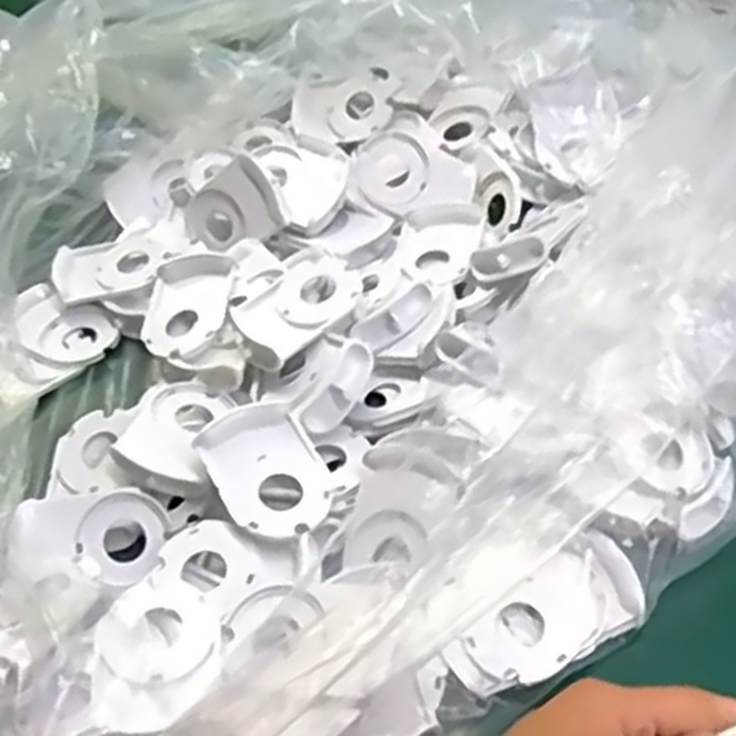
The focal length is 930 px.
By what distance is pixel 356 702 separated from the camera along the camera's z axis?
0.406 m

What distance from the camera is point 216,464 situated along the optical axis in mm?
507

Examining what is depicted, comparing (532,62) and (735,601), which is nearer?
(735,601)

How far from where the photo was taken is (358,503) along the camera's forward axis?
0.495m

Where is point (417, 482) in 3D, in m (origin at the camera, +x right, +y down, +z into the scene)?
(0.026, 0.060, 0.484)

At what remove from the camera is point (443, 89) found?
0.749 m

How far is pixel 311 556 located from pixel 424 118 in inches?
15.87

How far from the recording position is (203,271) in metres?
0.634

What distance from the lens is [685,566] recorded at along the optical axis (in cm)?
46.7

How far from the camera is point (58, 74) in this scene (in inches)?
26.27

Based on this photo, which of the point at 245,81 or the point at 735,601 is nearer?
the point at 735,601

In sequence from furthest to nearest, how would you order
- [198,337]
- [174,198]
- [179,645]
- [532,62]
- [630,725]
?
1. [174,198]
2. [532,62]
3. [198,337]
4. [179,645]
5. [630,725]

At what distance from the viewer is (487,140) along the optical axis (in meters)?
0.687

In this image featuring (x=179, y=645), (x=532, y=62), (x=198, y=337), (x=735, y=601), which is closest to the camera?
(x=179, y=645)

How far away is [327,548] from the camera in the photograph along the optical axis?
1.609 ft

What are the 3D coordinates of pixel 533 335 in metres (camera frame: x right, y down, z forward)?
(0.090, -0.017, 0.509)

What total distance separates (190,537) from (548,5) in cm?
48.6

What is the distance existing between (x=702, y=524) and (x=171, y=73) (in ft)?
1.875

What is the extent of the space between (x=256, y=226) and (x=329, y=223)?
51mm

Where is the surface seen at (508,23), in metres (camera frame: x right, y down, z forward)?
(0.100, -0.245, 0.682)

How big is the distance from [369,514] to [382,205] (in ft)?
0.905

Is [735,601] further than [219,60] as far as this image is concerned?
No

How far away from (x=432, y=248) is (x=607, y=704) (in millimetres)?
376
